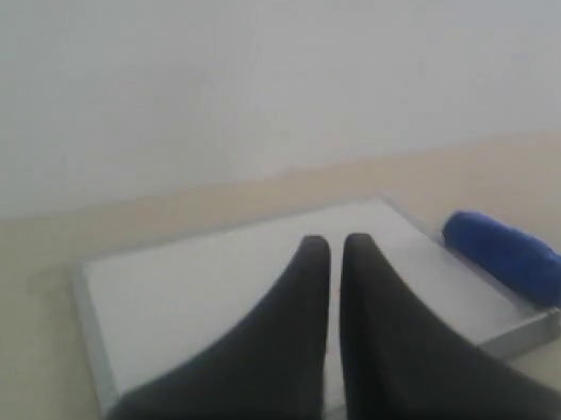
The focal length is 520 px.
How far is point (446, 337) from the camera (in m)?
0.078
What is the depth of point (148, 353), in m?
0.456
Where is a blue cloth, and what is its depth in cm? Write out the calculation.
Position in the image: (514, 256)
Opposite edges: (500, 282), (526, 233)
Span in pixels = √((526 - 500)² + (282 - 233)²) = 55 px
True span ≈ 6.2 cm
Depth = focal length · true span / span in pixels = 520 · 6.2 / 55 = 58.6 cm
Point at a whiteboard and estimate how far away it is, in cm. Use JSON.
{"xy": [213, 287], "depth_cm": 54.3}
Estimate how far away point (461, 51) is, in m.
0.840
